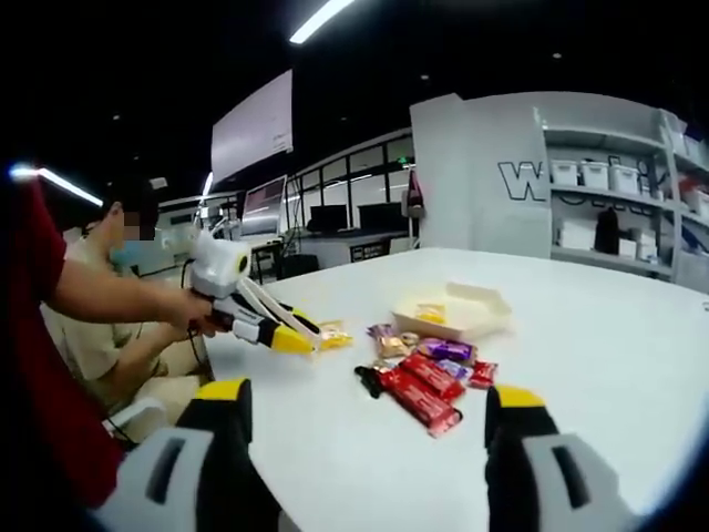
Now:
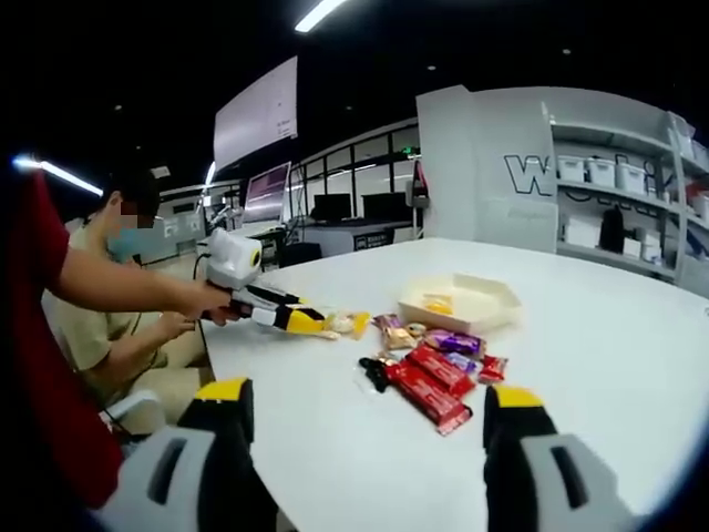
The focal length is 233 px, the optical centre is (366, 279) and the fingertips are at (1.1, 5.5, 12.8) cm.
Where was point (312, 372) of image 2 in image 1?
[309, 381]
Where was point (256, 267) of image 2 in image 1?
[244, 274]
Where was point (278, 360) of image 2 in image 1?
[277, 371]
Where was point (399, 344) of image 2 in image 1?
[392, 352]
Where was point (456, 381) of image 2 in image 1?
[447, 387]
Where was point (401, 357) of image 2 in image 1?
[394, 365]
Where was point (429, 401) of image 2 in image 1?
[420, 406]
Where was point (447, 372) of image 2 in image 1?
[438, 378]
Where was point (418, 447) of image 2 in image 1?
[411, 449]
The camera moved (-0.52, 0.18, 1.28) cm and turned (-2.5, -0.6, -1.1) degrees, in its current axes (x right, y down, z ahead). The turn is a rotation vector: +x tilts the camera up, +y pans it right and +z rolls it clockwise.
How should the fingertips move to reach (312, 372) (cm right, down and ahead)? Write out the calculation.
Match in image 1: (309, 381)
Lens distortion: small
Corrected for the turn = (309, 381) rotated by (2.5, 0.6, 1.1) degrees = (311, 368)
Disparity in y = 368 - 372 = -4 px, too small to triangulate
Depth by eye ≈ 24.4 cm
Right of the camera ≈ -6.2 cm
Down from the camera ≈ 10.6 cm
Offset = (right, down, depth) - fingertips = (-6.2, 10.6, 24.4) - (1.1, 5.5, 12.8) = (-7.3, 5.1, 11.6) cm
Between the fingers? no
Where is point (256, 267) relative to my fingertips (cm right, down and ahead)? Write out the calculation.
Match in image 1: (244, 274)
Lens distortion: small
Corrected for the turn = (244, 274) rotated by (2.5, 0.6, 1.1) degrees = (247, 262)
Disparity in x = 247 - 256 = -9 px, too small to triangulate
Depth by eye ≈ 31.0 cm
Right of the camera ≈ -16.0 cm
Down from the camera ≈ -1.7 cm
Offset = (right, down, depth) - fingertips = (-16.0, -1.7, 31.0) - (1.1, 5.5, 12.8) = (-17.1, -7.2, 18.2) cm
Between the fingers? no
